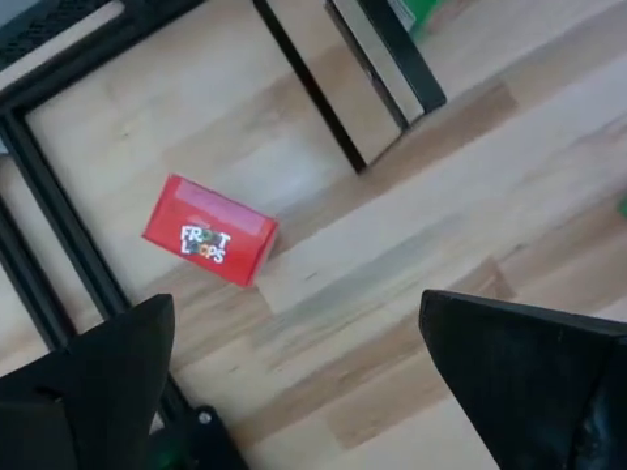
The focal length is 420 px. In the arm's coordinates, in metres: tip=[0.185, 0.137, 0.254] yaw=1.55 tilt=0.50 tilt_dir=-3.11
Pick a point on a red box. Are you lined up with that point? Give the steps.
Red box: at (203, 227)
Spot straight below the gripper: (279, 306)
Gap right in the image ≈ -0.046 m
Gap up in the image ≈ 0.046 m
Image right, in the arm's axes = (cos(yaw), sin(yaw)) = (cos(1.55), sin(1.55)) = (0.021, 1.000)
Image up, in the arm's axes = (-sin(yaw), cos(yaw)) = (-1.000, 0.021)
Move = gap right * image right + gap up * image up = -0.046 * (0.021, 1.000) + 0.046 * (-1.000, 0.021) = (-0.047, -0.045) m
Target = tip + move = (0.185, 0.137) + (-0.047, -0.045) = (0.138, 0.092) m
Distance to move = sqrt((-0.047)^2 + (-0.045)^2) = 0.065 m
Lined up (within 0.02 m)? 0.065 >= 0.02, so no
